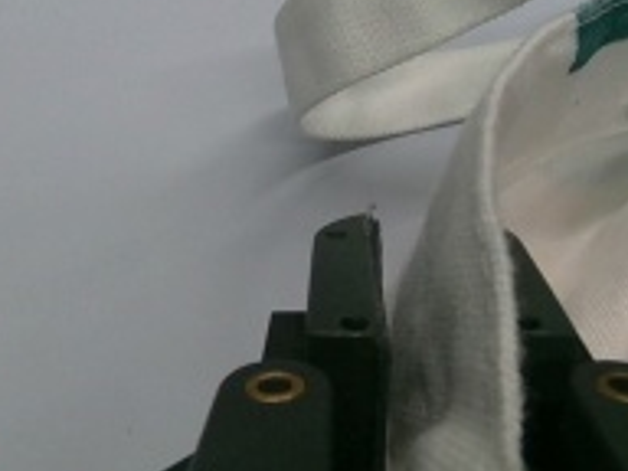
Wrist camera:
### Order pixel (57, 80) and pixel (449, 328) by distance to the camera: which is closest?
Pixel (449, 328)

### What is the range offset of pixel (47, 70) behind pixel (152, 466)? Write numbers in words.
Six centimetres

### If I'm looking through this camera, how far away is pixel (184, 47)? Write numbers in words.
Twenty centimetres

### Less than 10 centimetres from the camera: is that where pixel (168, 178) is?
No

